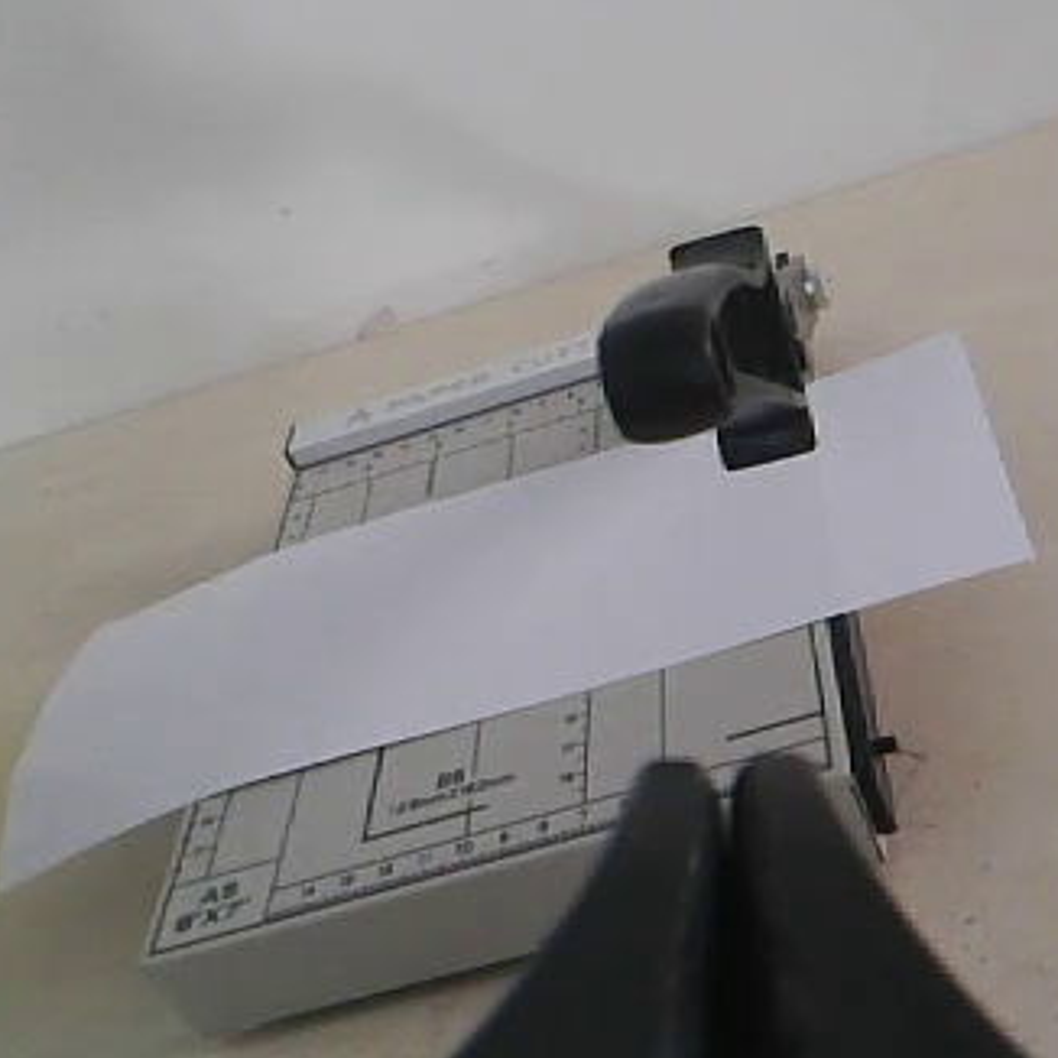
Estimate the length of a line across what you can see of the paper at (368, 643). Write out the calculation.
Physical size ≈ 29.8 cm
Edge pixels: (22, 755), (993, 444)
Size in the image = sqrt((993 - 22)^2 + (755 - 444)^2) = 1020 px
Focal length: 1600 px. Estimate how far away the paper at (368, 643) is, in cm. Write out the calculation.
Distance = focal length * physical size / size in the image = 1600 * 29.8 / 1020 = 46.7 cm
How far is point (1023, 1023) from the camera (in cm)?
33.7
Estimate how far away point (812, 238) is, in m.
0.642
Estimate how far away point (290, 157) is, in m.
0.659
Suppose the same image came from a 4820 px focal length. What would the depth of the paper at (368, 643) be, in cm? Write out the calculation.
Distance = focal length * physical size / size in the image = 4820 * 29.8 / 1020 = 140.8 cm
